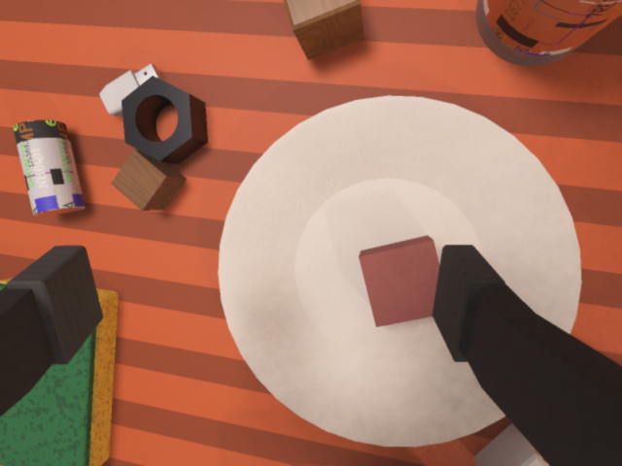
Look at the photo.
Q1. Between the sponge at (67, 405) and the block at (400, 280), what's closest to the camera?
A1. The block.

Q2. For my depth test, please say which of the nut at (147, 115) and the spot at pixel (485, 157) is the farther object.
A2. The nut at (147, 115).

Q3. What's the camera depth reading for the plug at (124, 87)?
A3. ~0.223 m.

Q4. How far is the plate at (370, 202) from me, looking through this camera?
A4. ~0.211 m.

Q5. Depth reading at the battery at (49, 167)?
A5. ~0.220 m.

Q6. camera to the spot at pixel (515, 144) distance pls
A6. ~0.182 m.

